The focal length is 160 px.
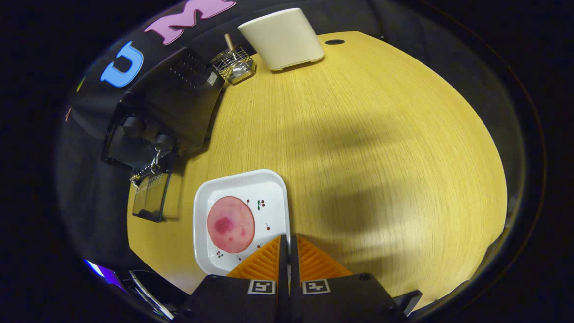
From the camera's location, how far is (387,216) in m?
0.123

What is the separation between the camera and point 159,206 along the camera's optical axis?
0.294m

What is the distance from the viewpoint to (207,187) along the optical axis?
20.9 cm

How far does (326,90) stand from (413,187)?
19.4 centimetres

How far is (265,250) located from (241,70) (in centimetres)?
42.8

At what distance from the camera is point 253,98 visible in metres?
0.291

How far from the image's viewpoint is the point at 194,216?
0.628ft

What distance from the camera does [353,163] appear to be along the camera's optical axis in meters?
0.160

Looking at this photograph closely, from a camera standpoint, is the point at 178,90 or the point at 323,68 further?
the point at 323,68

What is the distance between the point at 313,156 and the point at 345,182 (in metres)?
0.050

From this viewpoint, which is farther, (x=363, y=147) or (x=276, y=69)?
(x=276, y=69)

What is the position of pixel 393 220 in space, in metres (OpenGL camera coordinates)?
(0.101, -0.063, -0.118)

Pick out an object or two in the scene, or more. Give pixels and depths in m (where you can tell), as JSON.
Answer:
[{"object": "small wire basket", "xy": [235, 64]}, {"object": "white plate", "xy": [240, 220], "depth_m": 0.178}, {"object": "cream-coloured container", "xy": [283, 38]}, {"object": "wooden tabletop", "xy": [365, 151], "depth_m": 0.160}]

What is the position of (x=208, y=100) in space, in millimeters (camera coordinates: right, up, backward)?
(-169, 154, -296)

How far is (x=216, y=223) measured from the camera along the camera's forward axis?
18.9 cm

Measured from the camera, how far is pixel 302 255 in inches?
3.99

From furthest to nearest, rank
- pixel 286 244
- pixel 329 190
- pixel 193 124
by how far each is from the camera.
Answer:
pixel 193 124
pixel 329 190
pixel 286 244

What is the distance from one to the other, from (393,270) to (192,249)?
0.295 m
